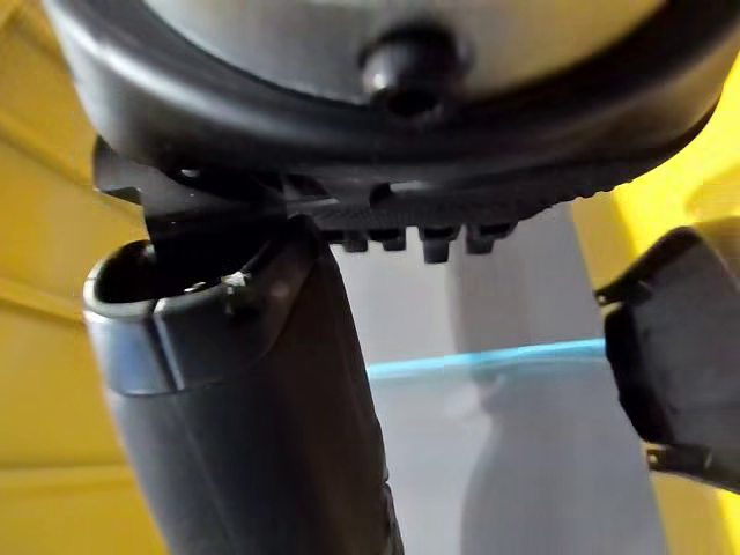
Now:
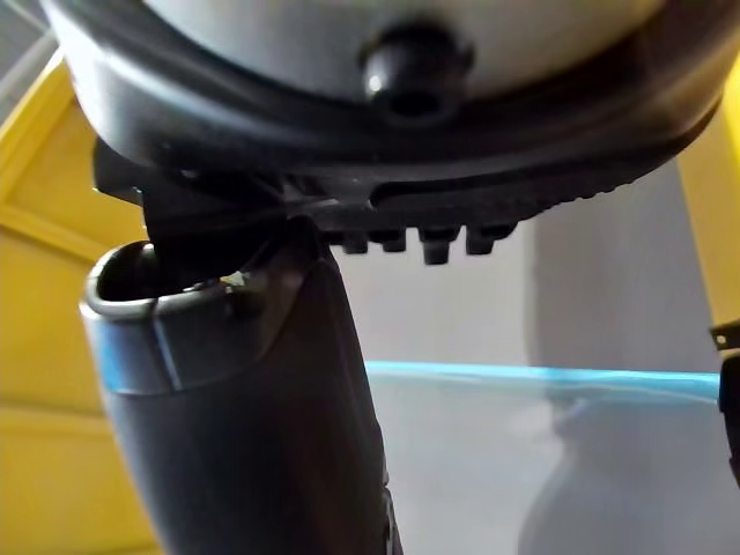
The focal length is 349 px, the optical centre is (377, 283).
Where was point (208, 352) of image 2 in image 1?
on the gripper
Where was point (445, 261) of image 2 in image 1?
on the gripper
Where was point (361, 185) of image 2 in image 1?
on the gripper
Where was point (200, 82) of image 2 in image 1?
on the gripper
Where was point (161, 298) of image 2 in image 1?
on the gripper
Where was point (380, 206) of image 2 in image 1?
on the gripper
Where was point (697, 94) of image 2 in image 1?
on the gripper
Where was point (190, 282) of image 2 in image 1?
on the gripper
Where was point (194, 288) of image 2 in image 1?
on the gripper
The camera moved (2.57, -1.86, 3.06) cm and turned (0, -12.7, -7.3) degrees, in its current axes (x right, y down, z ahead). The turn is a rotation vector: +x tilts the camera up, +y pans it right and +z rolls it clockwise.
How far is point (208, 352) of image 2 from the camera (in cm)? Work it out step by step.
Same point in image 1: it moves with the camera, so can't triangulate
Depth by eye ≈ 7.2 cm
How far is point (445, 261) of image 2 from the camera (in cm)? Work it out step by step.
Same point in image 1: it moves with the camera, so can't triangulate
Depth by eye ≈ 11.0 cm
